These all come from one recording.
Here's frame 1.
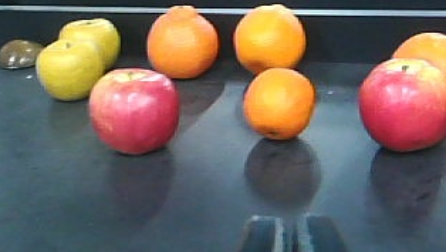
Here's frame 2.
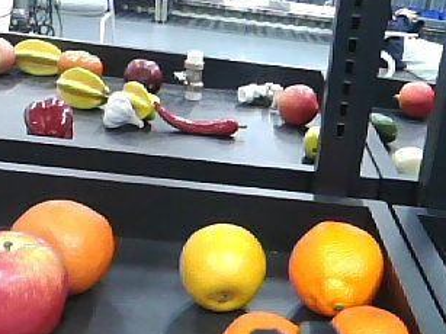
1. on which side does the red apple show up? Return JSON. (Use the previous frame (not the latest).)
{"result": "left"}
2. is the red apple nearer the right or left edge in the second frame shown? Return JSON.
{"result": "left"}
